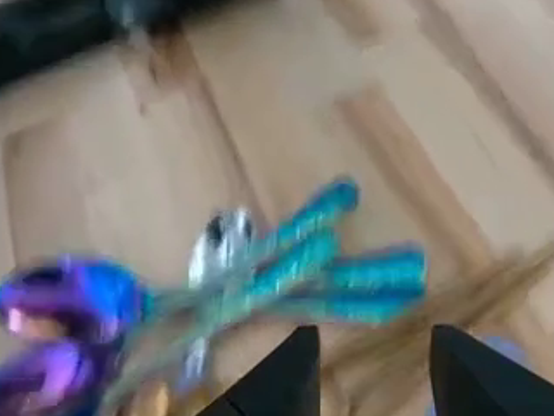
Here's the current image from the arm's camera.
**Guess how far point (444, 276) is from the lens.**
25.6 cm

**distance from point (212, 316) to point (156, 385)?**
4.0 cm

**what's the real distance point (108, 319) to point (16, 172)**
14.5 cm

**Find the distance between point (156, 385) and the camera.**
26.1 cm

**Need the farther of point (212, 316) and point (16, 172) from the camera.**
point (16, 172)

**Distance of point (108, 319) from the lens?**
26.9 cm

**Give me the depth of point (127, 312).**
27.3 cm

